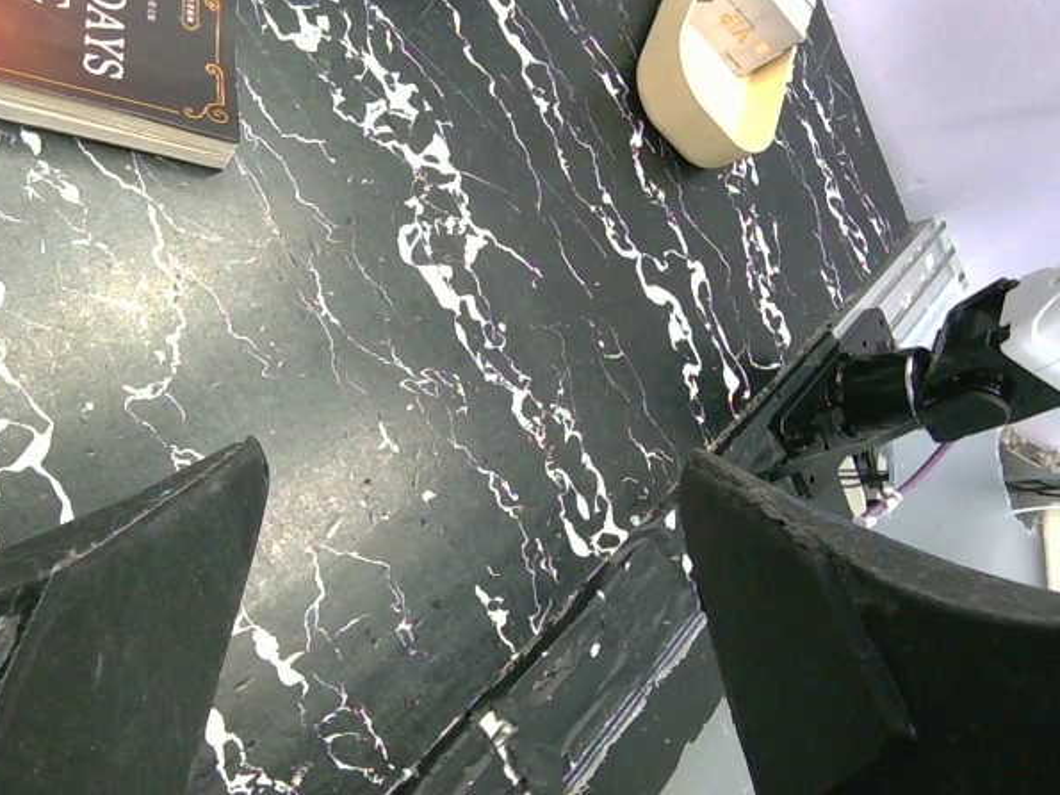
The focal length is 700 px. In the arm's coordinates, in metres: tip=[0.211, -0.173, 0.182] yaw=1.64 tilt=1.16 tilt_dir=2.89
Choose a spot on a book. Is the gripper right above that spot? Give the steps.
Book: at (91, 38)
Spot straight below the gripper: (229, 477)
Offset right in the image: about -0.069 m
Offset up in the image: about 0.162 m
Image right, in the arm's axes = (cos(yaw), sin(yaw)) = (cos(1.64), sin(1.64)) = (-0.069, 0.998)
Image up, in the arm's axes = (-sin(yaw), cos(yaw)) = (-0.998, -0.069)
Move = offset right * image right + offset up * image up = -0.069 * (-0.069, 0.998) + 0.162 * (-0.998, -0.069) = (-0.157, -0.080) m
New position = tip + move = (0.211, -0.173) + (-0.157, -0.080) = (0.054, -0.253) m
Length of the move = sqrt((-0.157)^2 + (-0.080)^2) = 0.176 m
Lined up (within 0.02 m)? 0.176 >= 0.02, so no
